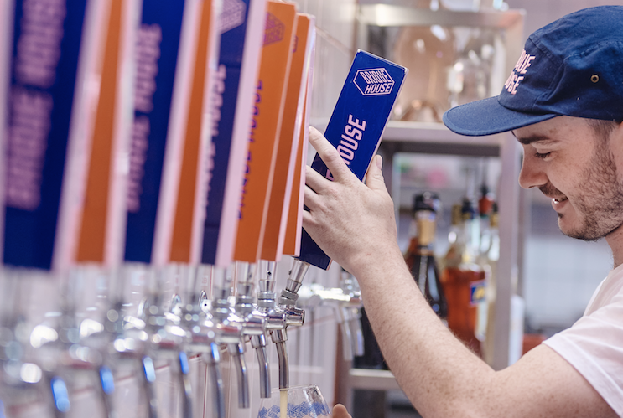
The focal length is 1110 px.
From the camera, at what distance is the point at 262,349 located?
4.00ft

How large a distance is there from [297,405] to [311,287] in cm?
23

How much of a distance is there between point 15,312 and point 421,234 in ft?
5.36

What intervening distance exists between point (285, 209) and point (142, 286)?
0.58 ft

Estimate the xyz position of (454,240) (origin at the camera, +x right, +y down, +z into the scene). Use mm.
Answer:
(332, 74, 2570)

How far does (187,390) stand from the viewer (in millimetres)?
974

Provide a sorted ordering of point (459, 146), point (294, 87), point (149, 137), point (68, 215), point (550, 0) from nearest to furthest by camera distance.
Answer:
point (68, 215) < point (149, 137) < point (294, 87) < point (459, 146) < point (550, 0)

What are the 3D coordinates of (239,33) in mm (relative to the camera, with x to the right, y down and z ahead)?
(-69, -167, 1062)

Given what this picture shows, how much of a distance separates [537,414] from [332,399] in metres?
1.24

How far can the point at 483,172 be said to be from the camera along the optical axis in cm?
384

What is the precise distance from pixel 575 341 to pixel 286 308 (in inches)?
13.6

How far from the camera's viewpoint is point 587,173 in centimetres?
143

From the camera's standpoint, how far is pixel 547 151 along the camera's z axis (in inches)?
56.9

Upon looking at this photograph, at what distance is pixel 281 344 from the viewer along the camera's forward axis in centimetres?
129

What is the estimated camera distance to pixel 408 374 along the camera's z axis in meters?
1.33

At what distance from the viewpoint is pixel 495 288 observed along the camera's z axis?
2381 millimetres

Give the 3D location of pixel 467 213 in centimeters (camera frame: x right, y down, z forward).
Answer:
(35, 1, 250)

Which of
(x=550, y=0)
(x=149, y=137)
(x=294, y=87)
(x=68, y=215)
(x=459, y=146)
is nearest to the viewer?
(x=68, y=215)

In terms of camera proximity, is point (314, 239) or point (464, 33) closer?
point (314, 239)

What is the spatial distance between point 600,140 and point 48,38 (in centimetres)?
86

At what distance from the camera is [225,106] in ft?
3.50

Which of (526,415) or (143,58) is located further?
(526,415)

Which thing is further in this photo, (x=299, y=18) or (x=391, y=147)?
(x=391, y=147)
